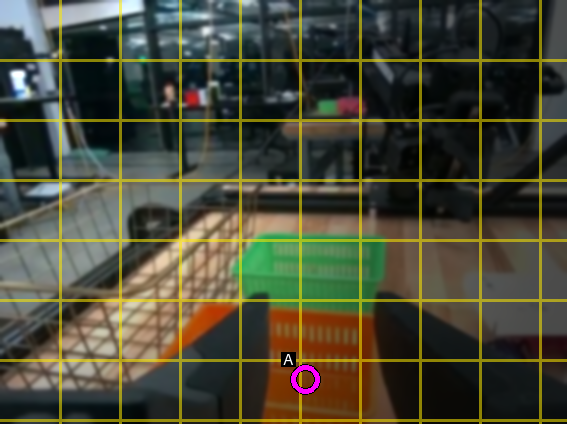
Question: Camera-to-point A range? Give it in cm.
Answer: about 35.5 centimeters

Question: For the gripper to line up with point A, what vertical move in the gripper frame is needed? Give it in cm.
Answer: 17.6 centimeters down

